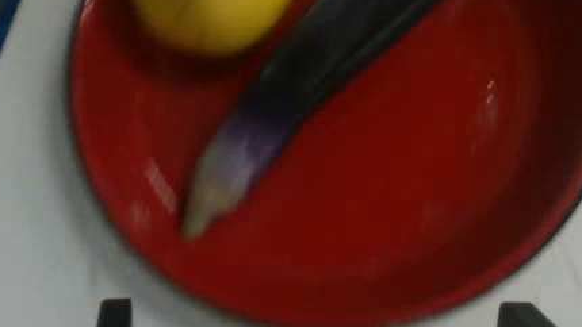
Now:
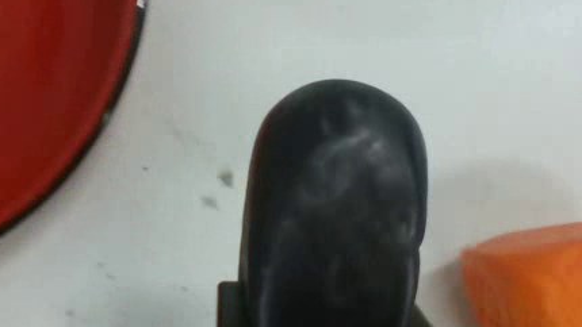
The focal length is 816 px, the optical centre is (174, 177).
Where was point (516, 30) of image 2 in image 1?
out of view
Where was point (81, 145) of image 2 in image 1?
[515, 258]
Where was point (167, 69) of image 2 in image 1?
out of view
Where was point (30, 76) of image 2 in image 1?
[453, 176]
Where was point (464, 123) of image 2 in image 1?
out of view
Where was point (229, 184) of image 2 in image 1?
out of view
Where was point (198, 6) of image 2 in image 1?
out of view
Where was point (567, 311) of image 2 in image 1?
out of view
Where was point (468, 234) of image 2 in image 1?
out of view
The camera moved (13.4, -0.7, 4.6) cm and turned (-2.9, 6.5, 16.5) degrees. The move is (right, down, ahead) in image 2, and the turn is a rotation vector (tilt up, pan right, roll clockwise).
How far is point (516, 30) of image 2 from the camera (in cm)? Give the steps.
Same point in image 1: out of view, so can't triangulate
Depth by eye ≈ 32.2 cm
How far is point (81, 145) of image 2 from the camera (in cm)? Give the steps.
Same point in image 1: (515, 258)
Lens distortion: small
With the camera's turn undone = (515, 258) rotated by (2.9, -6.5, -16.5) degrees = (414, 132)
Shift in x = 414 - 81 = 333 px
Pixels from centre = 414 - 174 = 240 px
Depth = (focal length * move right - pixels from centre * move ahead) / shift = (816 * 13.4 - 240 * 4.6) / 333 = (10934.4 - 1104) / 333 = 9830.4 / 333 = 29.5 cm
